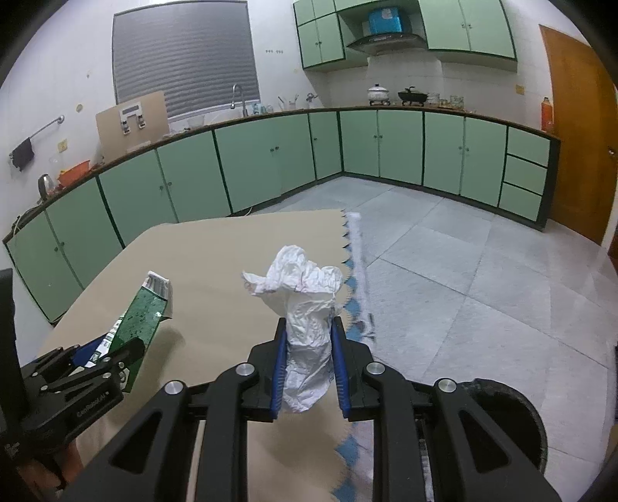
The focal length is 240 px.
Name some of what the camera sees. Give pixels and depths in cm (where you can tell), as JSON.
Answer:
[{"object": "black trash bin", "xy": [506, 421]}, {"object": "crumpled white tissue wad", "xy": [305, 294], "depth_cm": 12.0}]

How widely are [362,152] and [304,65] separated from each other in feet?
4.581

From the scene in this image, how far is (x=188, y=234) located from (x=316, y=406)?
44.5 cm

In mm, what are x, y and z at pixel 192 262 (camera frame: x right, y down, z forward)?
(-202, -1, 373)

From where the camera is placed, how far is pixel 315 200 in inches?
76.46

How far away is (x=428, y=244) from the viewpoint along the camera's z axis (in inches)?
48.20

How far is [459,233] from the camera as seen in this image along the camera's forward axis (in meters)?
1.284

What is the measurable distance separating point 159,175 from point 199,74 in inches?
45.30

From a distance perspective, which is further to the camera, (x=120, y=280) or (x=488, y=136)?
(x=488, y=136)

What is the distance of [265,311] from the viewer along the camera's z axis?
262 mm

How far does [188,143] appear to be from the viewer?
1.316 m

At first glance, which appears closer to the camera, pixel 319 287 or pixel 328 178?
pixel 319 287

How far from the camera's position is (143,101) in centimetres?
109.1

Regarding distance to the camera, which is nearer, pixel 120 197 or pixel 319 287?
pixel 319 287

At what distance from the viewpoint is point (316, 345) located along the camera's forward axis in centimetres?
10.1

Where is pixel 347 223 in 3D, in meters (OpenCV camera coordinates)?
(0.064, -0.069, 0.404)

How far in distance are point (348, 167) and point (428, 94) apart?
3.937 ft

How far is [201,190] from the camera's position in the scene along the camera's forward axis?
1.526 m
